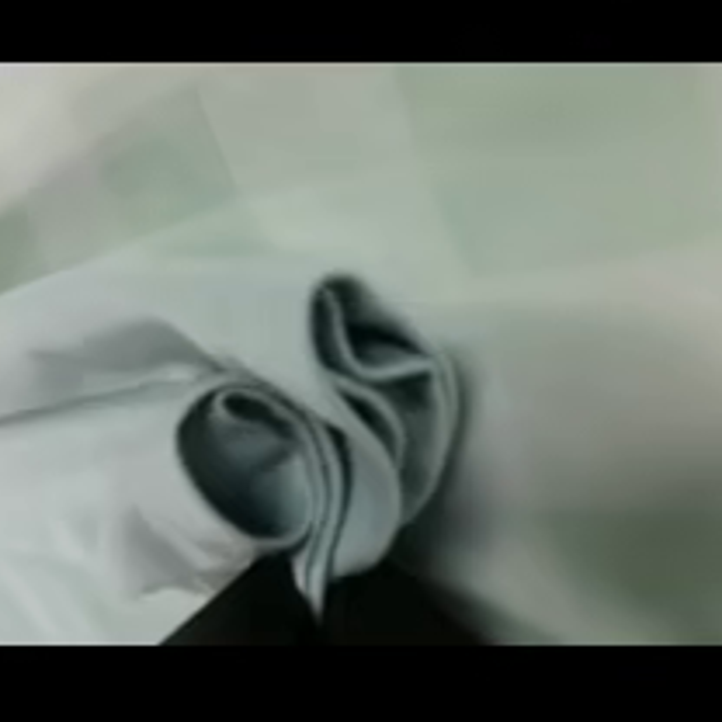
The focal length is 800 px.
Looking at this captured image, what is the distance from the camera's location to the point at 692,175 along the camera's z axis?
0.113 metres

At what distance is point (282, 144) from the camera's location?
0.515ft

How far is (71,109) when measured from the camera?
0.617ft

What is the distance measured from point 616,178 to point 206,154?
0.289ft

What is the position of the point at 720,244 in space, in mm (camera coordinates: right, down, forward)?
(50, -16, 115)

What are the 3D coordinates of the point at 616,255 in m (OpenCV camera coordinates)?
(0.039, -0.016, 0.126)

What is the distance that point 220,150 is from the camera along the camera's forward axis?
167 mm

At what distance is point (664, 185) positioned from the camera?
116mm

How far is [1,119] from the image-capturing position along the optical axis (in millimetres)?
206

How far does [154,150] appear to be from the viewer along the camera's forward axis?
0.178 metres

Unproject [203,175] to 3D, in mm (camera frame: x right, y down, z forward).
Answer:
(-34, -40, 173)

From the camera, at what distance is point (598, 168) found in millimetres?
120

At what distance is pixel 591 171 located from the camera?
0.398 feet
